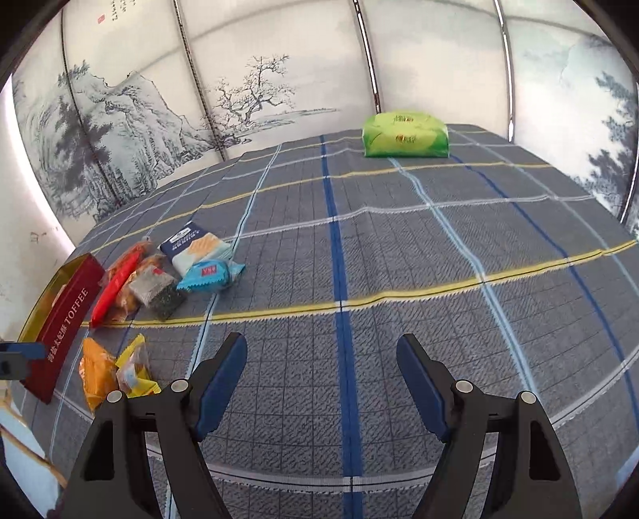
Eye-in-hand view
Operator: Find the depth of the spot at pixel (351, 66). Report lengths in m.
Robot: 0.495m
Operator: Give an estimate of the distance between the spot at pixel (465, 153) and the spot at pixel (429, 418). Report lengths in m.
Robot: 0.416m
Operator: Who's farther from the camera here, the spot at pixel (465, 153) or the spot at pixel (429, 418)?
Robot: the spot at pixel (465, 153)
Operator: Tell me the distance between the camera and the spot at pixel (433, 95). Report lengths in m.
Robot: 0.530m
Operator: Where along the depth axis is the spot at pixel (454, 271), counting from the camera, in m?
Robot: 0.161m
